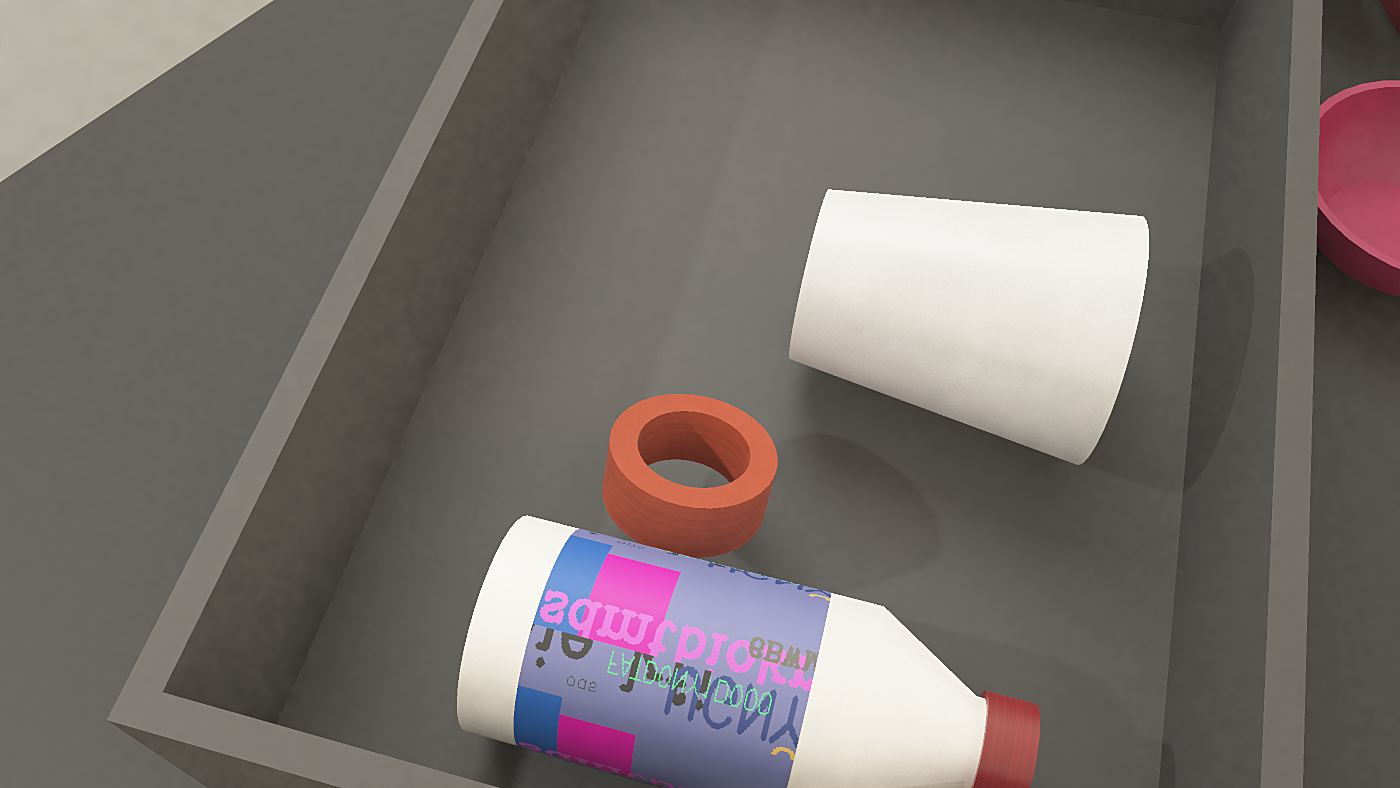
What's the spatial distance between the point at (141, 659) and the point at (1089, 578)? [inches]
10.3
Need depth of the bottle near (718, 676) from the camera. [inches]
11.8
Along the viewing direction, how far away is the cup near (977, 311)? [inches]
13.5
For the point at (905, 248) and the point at (866, 391), whose distance to the camera is larger?
point at (866, 391)
Looking at this photo, would you say the point at (141, 659) is nearer to the camera than the point at (1053, 700)? Write 1 for yes and 0 for no.
1
What's the z-distance of the point at (1089, 578) from the camera? [inches]
14.7
The cup near (977, 311) and the point at (685, 672): distance? [inches]
5.1
